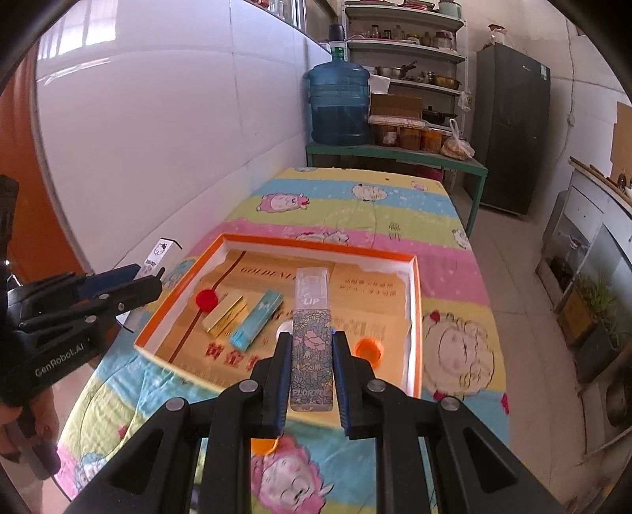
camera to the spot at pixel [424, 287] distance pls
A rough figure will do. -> around 310 mm
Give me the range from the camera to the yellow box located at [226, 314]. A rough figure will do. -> around 269 mm
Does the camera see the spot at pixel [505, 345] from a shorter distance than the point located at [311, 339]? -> no
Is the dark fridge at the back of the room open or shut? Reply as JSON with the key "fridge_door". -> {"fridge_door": "shut"}
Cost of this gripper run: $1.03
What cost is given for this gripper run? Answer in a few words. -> $1.03
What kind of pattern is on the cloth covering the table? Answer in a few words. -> Coloured stripes with cartoon animals
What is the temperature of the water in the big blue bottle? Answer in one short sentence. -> I can't tell the water's temperature from a photo.
